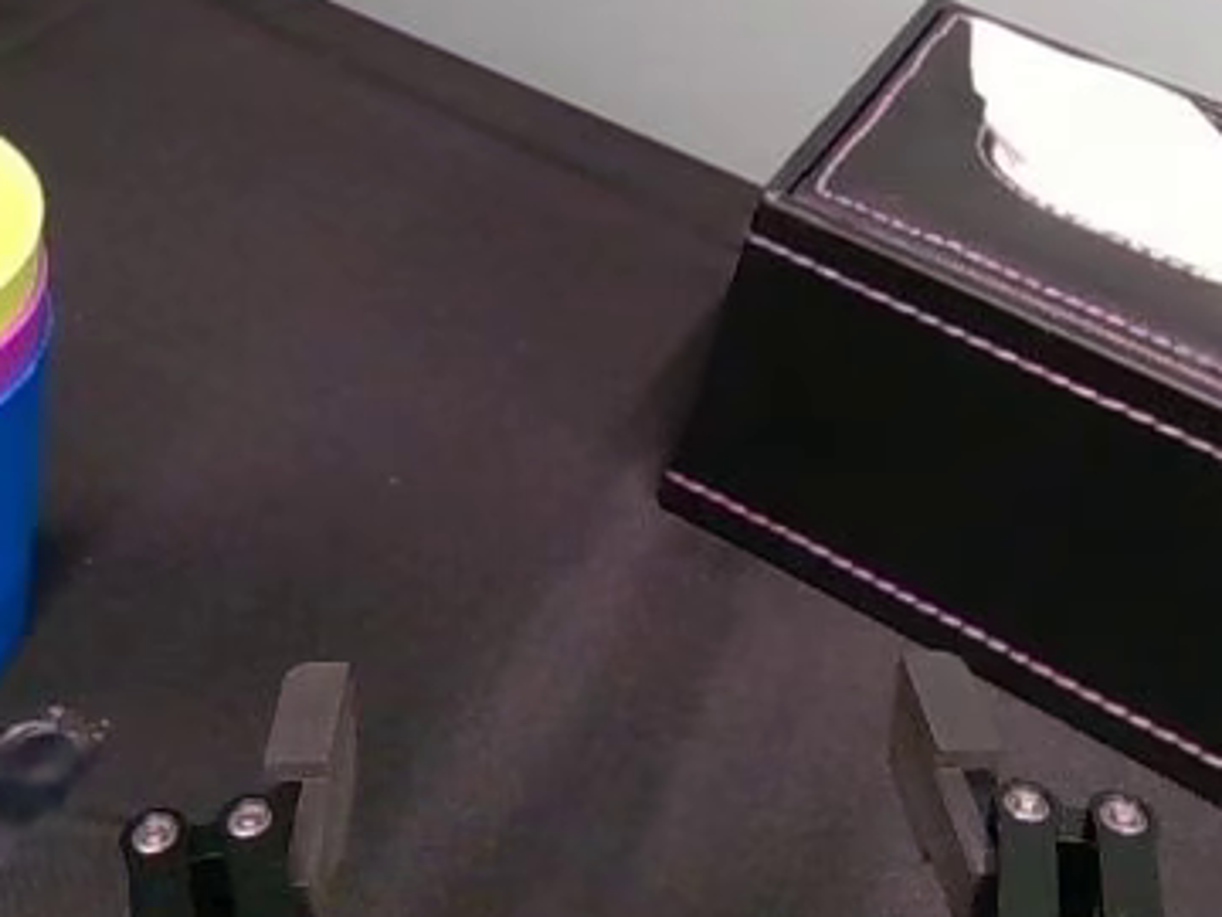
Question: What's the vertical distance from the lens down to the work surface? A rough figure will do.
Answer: 24 centimeters.

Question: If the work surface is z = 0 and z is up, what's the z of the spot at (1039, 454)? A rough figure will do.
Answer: 7 centimeters.

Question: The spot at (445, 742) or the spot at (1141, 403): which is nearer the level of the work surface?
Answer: The spot at (445, 742).

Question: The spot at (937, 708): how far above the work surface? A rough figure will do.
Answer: 12 centimeters.

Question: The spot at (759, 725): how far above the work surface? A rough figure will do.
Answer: 0 centimeters.

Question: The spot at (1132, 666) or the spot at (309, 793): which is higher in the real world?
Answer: The spot at (309, 793).

